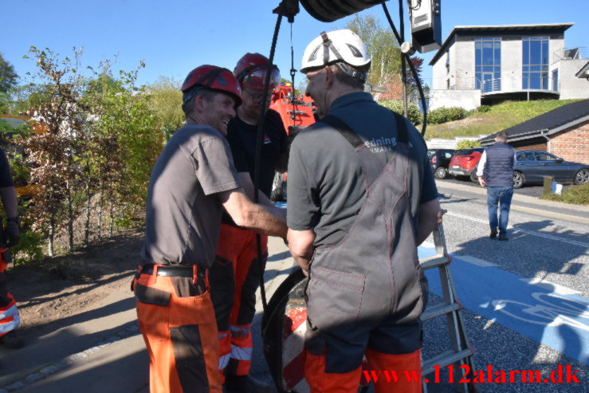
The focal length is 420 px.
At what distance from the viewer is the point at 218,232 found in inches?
84.9

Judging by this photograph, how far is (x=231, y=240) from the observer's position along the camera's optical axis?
2705 millimetres

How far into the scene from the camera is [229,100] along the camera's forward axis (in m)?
2.30

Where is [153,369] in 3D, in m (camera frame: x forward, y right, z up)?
(1.96, -0.65, -0.80)

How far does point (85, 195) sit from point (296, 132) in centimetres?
421

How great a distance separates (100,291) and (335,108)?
4.06 meters

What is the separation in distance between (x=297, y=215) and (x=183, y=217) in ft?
1.86

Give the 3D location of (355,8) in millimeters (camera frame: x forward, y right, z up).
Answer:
(2141, 306, 951)

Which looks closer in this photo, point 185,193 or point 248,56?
point 185,193

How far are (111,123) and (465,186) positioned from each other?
17.1m

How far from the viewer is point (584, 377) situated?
120 inches

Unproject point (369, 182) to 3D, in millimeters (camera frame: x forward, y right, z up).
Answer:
(1696, 300, 54)

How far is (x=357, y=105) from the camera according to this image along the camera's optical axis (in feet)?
5.93

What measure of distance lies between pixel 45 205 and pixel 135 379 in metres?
3.38

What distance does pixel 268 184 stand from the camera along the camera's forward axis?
10.3 feet

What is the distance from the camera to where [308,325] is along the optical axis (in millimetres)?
1858

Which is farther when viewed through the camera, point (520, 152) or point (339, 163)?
point (520, 152)

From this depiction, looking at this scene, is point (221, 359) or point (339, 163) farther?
point (221, 359)

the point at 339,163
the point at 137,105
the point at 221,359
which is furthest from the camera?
the point at 137,105

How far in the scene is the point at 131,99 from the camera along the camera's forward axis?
754cm

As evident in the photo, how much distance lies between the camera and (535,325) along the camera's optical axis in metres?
3.99

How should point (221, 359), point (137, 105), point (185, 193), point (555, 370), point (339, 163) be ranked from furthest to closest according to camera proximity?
point (137, 105) > point (555, 370) > point (221, 359) > point (185, 193) > point (339, 163)

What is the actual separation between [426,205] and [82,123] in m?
5.30
